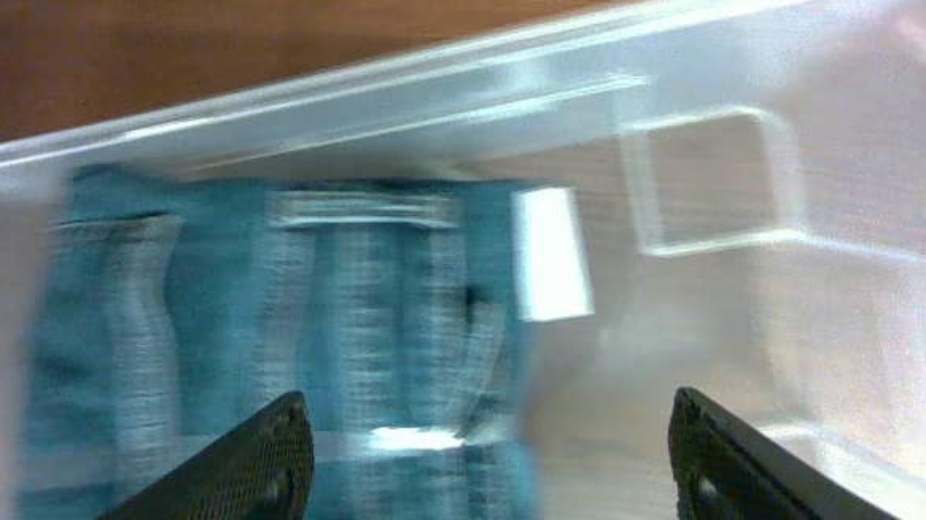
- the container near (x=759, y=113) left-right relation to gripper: right
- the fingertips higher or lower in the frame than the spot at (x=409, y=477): higher
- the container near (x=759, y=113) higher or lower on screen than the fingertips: higher
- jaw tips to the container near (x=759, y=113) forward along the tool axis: 0.204 m
